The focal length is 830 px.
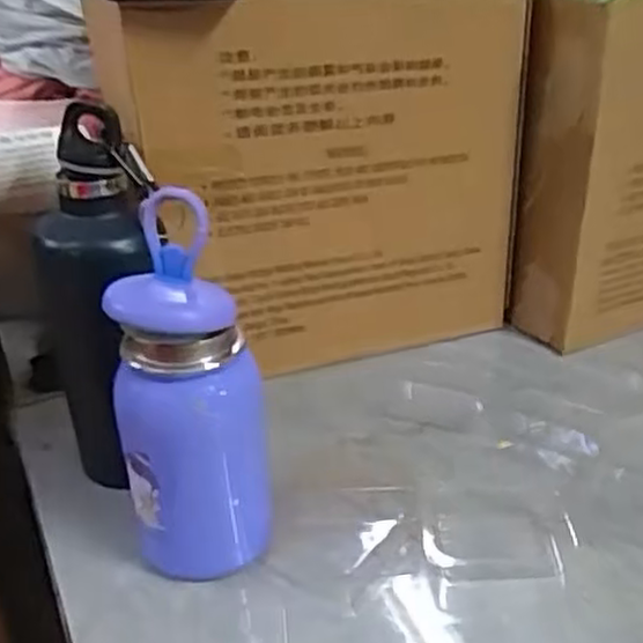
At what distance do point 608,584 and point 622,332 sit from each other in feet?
1.025

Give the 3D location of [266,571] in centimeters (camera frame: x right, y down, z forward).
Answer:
(-3.0, 14.2, 46.7)

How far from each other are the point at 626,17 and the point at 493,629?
0.416 m

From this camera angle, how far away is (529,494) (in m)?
0.513

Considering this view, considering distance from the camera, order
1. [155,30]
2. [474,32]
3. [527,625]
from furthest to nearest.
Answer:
1. [474,32]
2. [155,30]
3. [527,625]

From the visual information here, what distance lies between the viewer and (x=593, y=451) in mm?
556

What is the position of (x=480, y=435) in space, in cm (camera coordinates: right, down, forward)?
(11.4, 8.2, 57.7)

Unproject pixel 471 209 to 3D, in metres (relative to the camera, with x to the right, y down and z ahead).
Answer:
(0.123, -0.089, 0.665)

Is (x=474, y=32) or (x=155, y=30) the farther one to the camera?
(x=474, y=32)

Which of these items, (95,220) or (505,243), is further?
(505,243)

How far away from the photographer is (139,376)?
1.366ft

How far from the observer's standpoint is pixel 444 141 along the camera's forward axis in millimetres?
632

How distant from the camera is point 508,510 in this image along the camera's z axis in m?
0.501

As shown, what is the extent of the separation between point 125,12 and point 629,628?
1.519 ft

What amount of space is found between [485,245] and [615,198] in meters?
0.112

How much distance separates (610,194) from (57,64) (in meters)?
0.436

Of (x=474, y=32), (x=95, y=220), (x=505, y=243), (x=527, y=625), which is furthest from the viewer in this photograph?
(x=505, y=243)

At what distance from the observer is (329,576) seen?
0.459 metres

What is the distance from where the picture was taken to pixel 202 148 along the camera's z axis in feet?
1.890

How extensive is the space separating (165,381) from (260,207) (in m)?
0.231

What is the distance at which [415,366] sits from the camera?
0.653 m

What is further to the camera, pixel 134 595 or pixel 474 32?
pixel 474 32

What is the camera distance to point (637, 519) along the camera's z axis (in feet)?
1.606
